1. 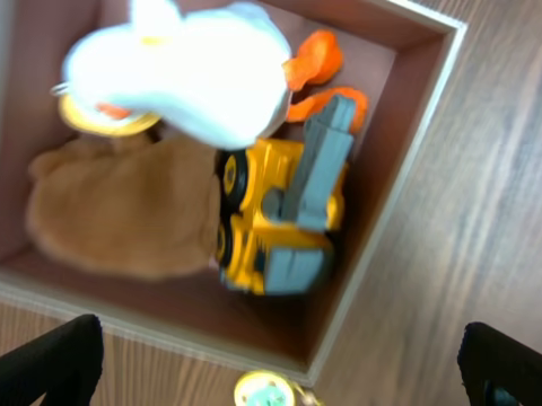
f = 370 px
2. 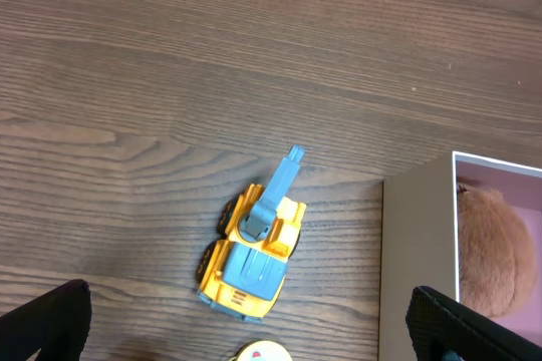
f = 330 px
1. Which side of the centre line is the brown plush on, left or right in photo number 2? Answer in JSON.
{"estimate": "right"}
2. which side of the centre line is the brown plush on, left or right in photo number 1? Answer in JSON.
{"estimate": "left"}
